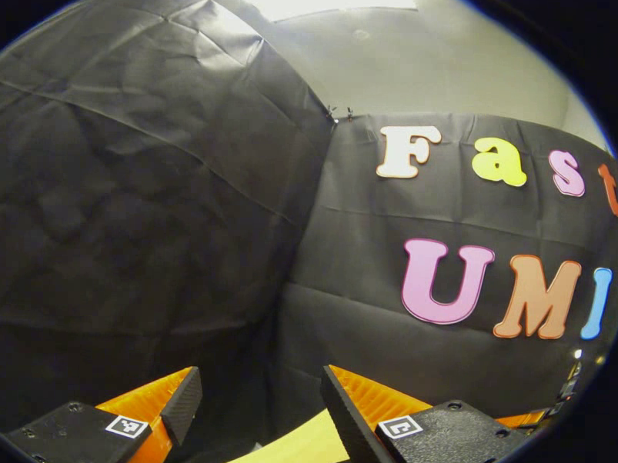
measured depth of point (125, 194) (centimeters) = 28.2
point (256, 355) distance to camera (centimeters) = 70.5
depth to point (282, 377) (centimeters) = 71.8
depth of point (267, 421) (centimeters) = 64.9
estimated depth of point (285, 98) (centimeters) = 75.5
